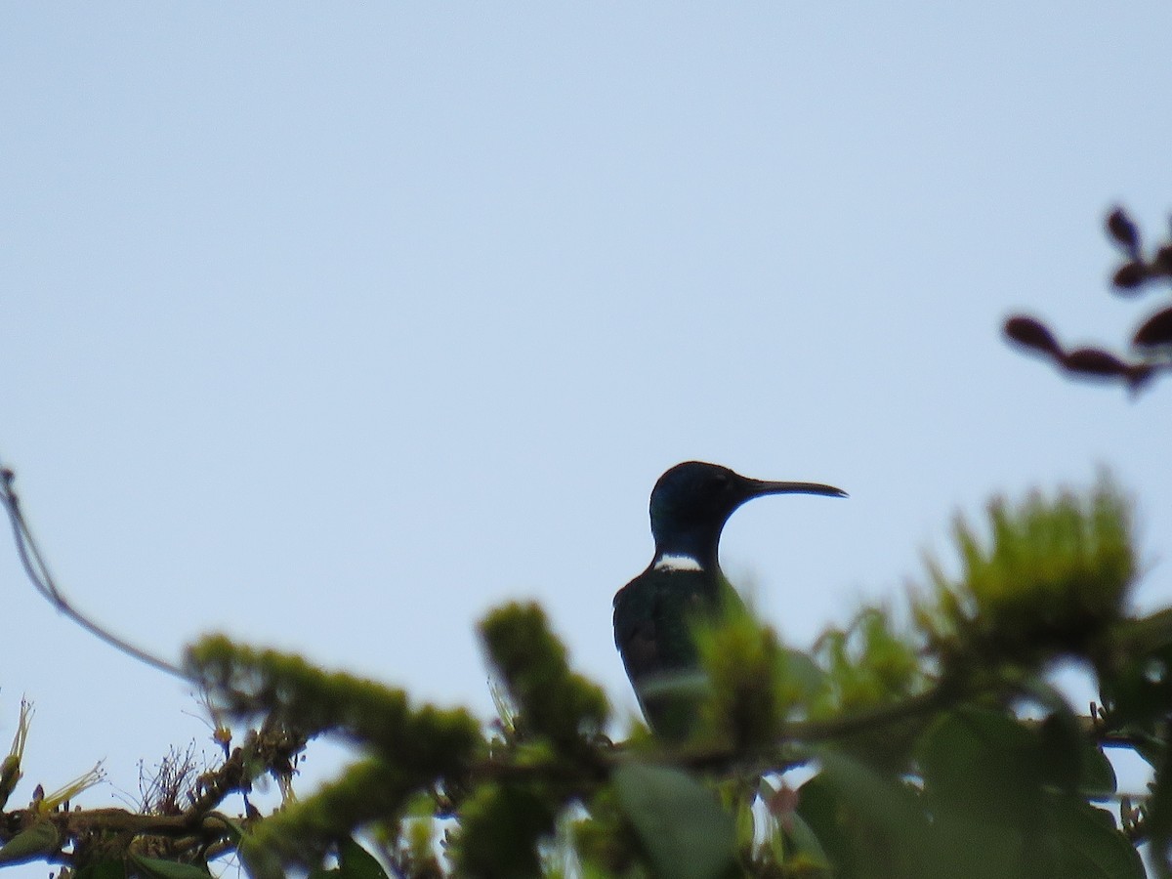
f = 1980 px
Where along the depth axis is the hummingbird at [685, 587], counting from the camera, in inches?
Depth: 16.0 in.
